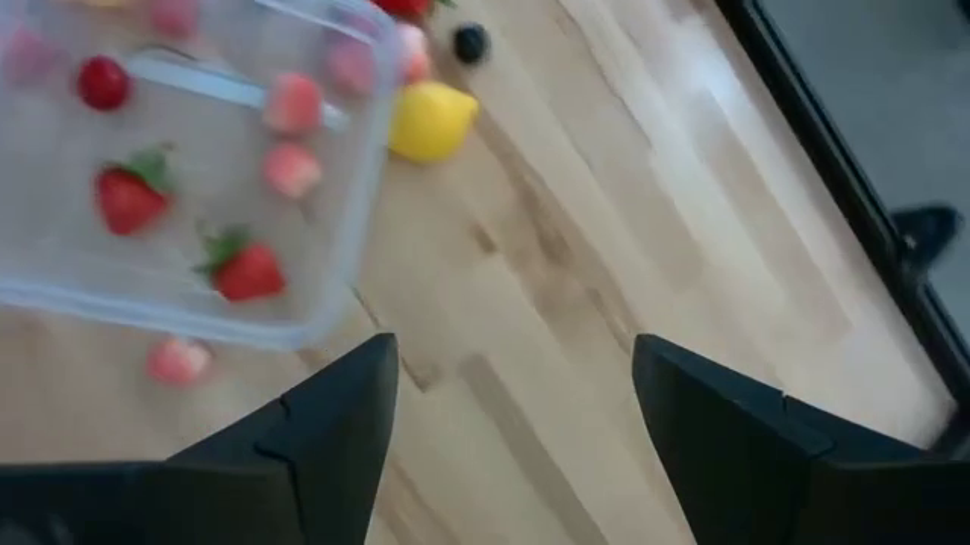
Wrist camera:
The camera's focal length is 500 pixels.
How deep is the lemon at (432, 123) relative to the fingertips, in the gripper's pointing direction? Reply in plain English. -> Around 190 millimetres forward.
right of the claw: the lemon at (432, 123)? -> No.
In the wrist-mounted camera's picture, how far above or below the tool's aim does the lemon at (432, 123) appear? Reply in plain English. -> You need 37 millimetres up.
